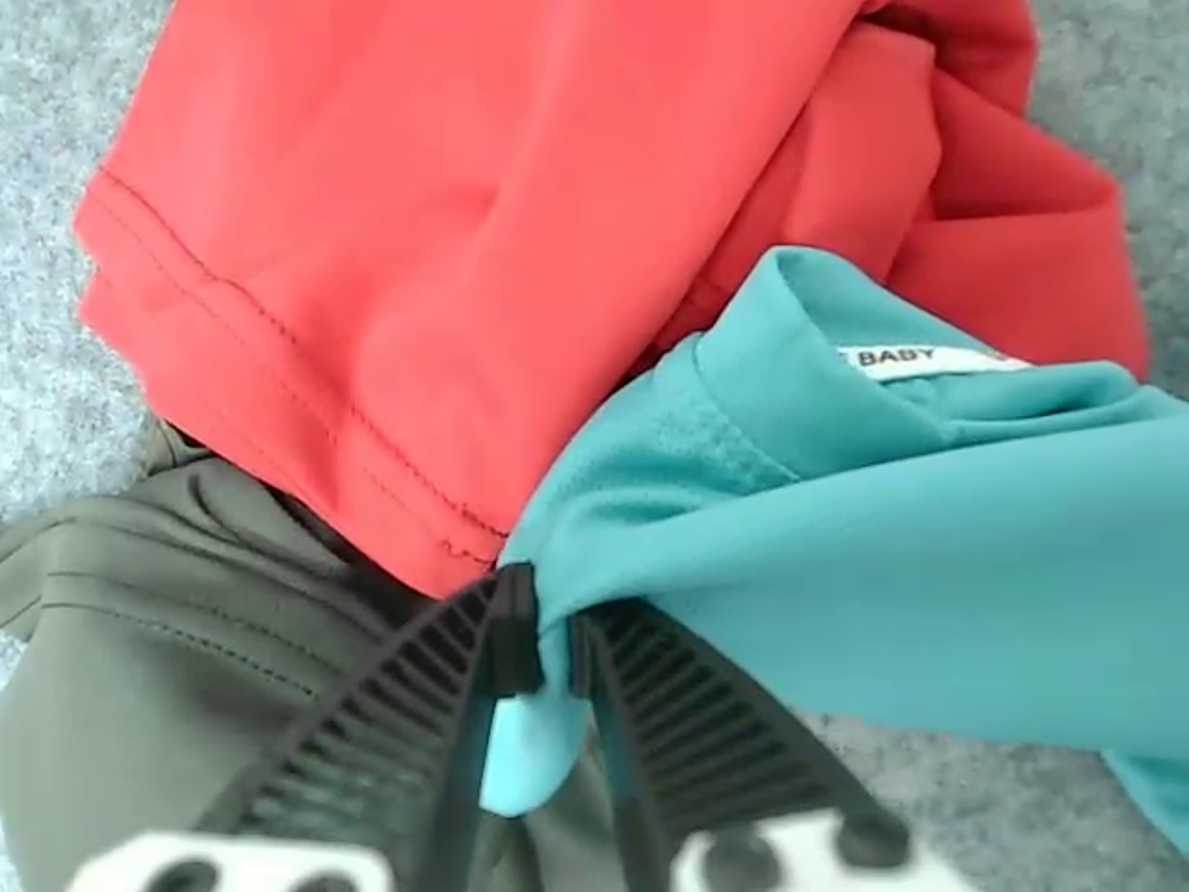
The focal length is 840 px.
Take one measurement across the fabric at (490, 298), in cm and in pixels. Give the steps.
Actual size ≈ 22.4 cm
Edges: (86, 298), (1134, 298)
Size in the image = 1134 - 86 = 1048 px
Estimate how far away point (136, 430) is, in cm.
21.2
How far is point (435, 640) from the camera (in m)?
0.109
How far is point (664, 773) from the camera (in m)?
0.087
